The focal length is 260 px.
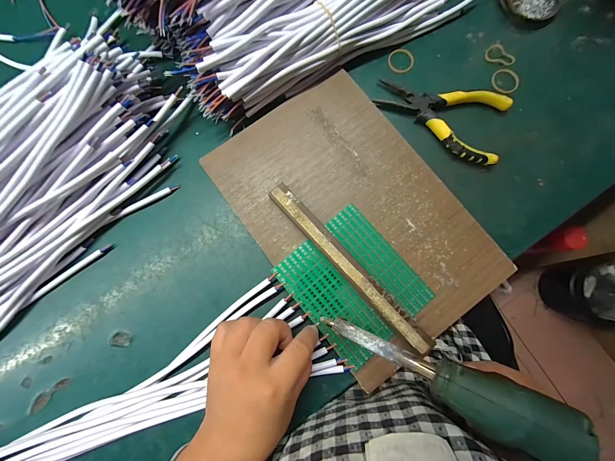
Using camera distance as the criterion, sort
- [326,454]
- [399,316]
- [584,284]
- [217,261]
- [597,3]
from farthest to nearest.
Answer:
[584,284] → [597,3] → [217,261] → [399,316] → [326,454]

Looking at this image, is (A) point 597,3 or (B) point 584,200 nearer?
(B) point 584,200

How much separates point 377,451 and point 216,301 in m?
0.18

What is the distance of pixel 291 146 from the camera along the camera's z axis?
294 millimetres

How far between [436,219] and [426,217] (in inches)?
0.40

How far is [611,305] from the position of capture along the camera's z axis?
0.71 m

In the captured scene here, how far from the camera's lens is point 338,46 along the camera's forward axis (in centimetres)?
28.1

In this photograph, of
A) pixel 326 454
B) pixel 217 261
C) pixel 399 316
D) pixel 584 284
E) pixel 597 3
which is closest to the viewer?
pixel 326 454

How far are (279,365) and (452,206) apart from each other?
23.4cm

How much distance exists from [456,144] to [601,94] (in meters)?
0.19

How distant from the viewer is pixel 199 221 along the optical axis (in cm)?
28.9

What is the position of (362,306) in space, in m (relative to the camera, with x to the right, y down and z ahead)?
(0.056, 0.077, 0.265)

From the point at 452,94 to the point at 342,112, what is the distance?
0.411 ft

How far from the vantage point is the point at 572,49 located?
0.31 metres

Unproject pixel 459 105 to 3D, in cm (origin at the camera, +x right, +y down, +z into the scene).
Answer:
(17.7, -14.6, 30.4)

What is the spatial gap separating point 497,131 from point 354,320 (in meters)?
0.27

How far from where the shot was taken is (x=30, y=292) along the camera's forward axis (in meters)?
0.26

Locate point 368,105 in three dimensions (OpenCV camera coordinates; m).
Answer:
(0.069, -0.143, 0.298)

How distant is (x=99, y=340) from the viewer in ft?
0.88

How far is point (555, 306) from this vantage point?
84.7 centimetres

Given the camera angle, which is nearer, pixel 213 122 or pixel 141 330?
pixel 141 330

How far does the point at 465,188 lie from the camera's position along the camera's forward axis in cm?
29.8

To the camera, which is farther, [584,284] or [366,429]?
[584,284]
